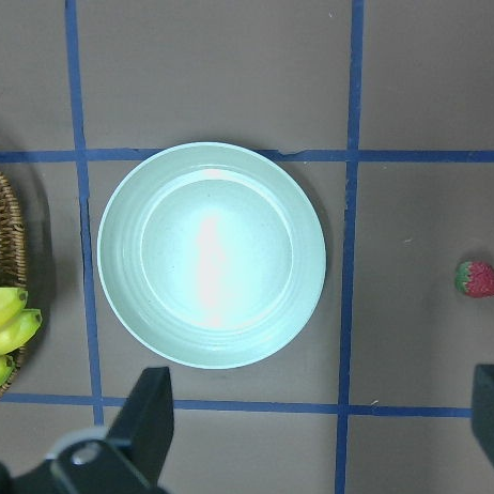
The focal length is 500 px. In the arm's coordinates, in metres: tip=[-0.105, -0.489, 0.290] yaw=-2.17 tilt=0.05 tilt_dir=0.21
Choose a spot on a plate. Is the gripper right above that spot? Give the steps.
Plate: at (211, 261)
Spot straight below the gripper: (317, 245)
Error right in the picture ~ -0.095 m
Error up in the picture ~ -0.014 m
Picture right, in the arm's axes = (cos(yaw), sin(yaw)) = (cos(-2.17), sin(-2.17)) = (-0.564, -0.826)
Picture up, in the arm's axes = (-sin(yaw), cos(yaw)) = (0.826, -0.564)
Move = error right * picture right + error up * picture up = -0.095 * (-0.564, -0.826) + (-0.014) * (0.826, -0.564) = (0.042, 0.086) m
Target = tip + move = (-0.105, -0.489) + (0.042, 0.086) = (-0.063, -0.403) m
Length of the move = sqrt(0.042**2 + 0.086**2) = 0.096 m
Lined up (within 0.02 m)? 0.096 >= 0.02, so no
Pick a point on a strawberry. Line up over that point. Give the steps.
Strawberry: at (477, 280)
Spot straight below the gripper: (317, 245)
Error right in the picture ~ 0.130 m
Error up in the picture ~ -0.030 m
Picture right, in the arm's axes = (cos(yaw), sin(yaw)) = (cos(-2.17), sin(-2.17)) = (-0.564, -0.826)
Picture up, in the arm's axes = (-sin(yaw), cos(yaw)) = (0.826, -0.564)
Move = error right * picture right + error up * picture up = 0.130 * (-0.564, -0.826) + (-0.030) * (0.826, -0.564) = (-0.098, -0.090) m
Target = tip + move = (-0.105, -0.489) + (-0.098, -0.090) = (-0.203, -0.579) m
Length of the move = sqrt((-0.098)**2 + (-0.090)**2) = 0.133 m
Lined up before the move (within 0.02 m)? 0.133 >= 0.02, so no
